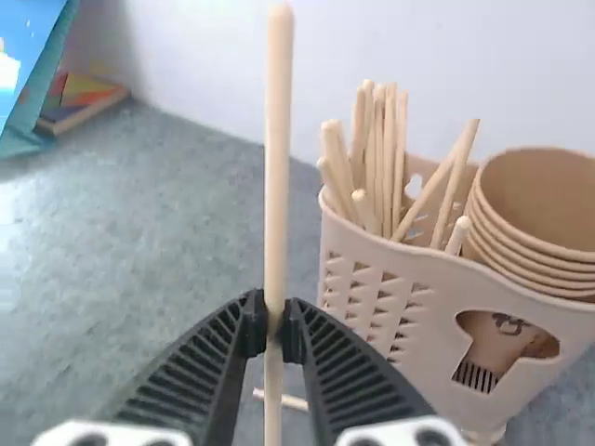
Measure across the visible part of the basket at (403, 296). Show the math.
True size ≈ 15.3 cm
Edge pixels: (321, 209), (549, 384)
Size in the image = √((549 − 321)² + (384 − 209)²) = 287 px
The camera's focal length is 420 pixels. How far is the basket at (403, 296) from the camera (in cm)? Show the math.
Depth = focal length × true size ÷ size in the image = 420 × 15.3 ÷ 287 = 22.4 cm
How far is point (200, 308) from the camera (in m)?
0.344
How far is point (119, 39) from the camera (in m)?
0.513
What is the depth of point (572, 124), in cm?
33.5
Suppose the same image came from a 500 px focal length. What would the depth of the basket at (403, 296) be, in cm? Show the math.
Depth = focal length × true size ÷ size in the image = 500 × 15.3 ÷ 287 = 26.7 cm
